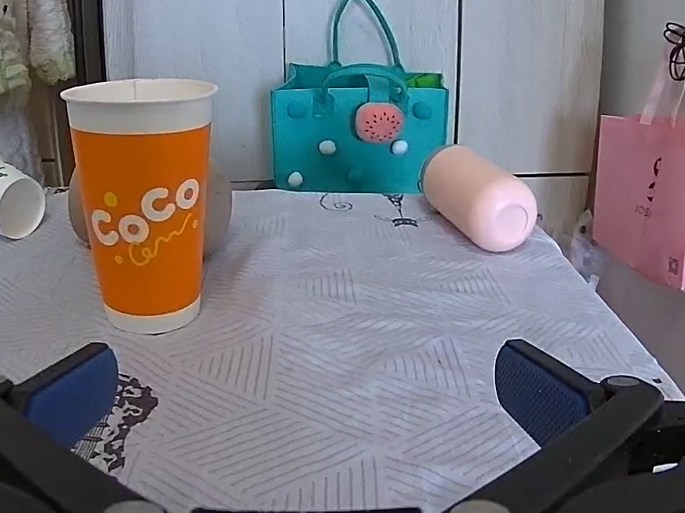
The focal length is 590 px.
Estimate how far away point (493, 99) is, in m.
1.169
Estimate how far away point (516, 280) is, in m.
0.387
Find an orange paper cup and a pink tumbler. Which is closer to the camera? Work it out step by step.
Orange paper cup: pixel (141, 132), depth: about 27.6 cm
Pink tumbler: pixel (478, 196), depth: about 42.0 cm
Depths: 27.6 < 42.0
Closer: orange paper cup
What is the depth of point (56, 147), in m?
1.260
